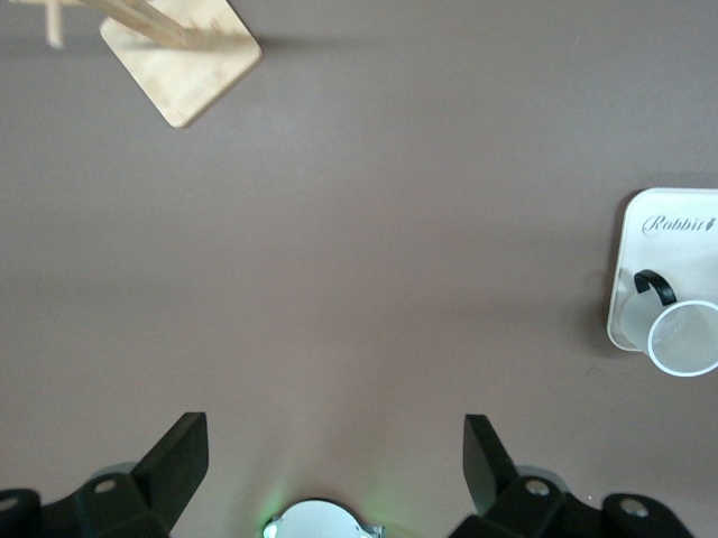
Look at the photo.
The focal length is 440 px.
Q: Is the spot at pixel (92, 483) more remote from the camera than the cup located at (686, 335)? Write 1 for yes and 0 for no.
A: 0
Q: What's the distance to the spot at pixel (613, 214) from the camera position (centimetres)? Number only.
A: 56.9
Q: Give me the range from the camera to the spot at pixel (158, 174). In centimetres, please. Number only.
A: 61.2
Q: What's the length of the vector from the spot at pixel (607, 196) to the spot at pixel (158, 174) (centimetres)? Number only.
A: 61.2
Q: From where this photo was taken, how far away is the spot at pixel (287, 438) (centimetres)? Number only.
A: 68.7
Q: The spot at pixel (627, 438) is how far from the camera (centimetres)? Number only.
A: 63.7
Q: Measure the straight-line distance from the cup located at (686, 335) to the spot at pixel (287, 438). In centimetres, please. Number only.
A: 59.2
